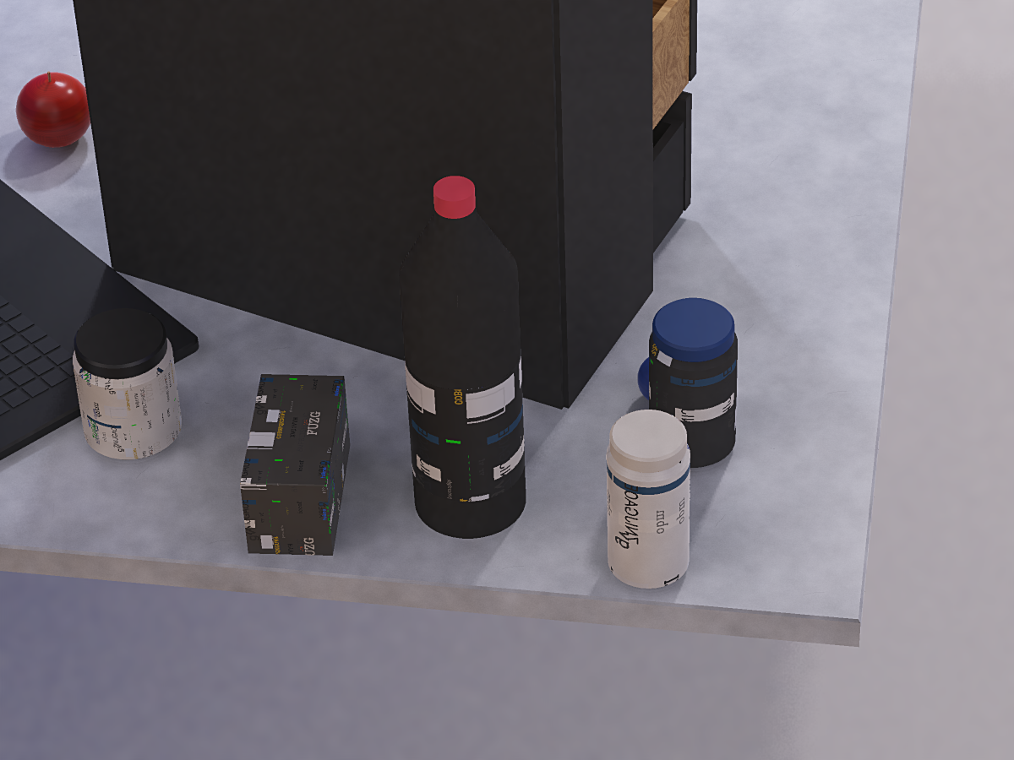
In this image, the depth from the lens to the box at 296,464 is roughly 245 cm.
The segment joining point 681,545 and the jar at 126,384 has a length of 46 cm.
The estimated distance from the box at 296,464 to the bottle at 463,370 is 17 cm.
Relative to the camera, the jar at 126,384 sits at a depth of 251 cm.
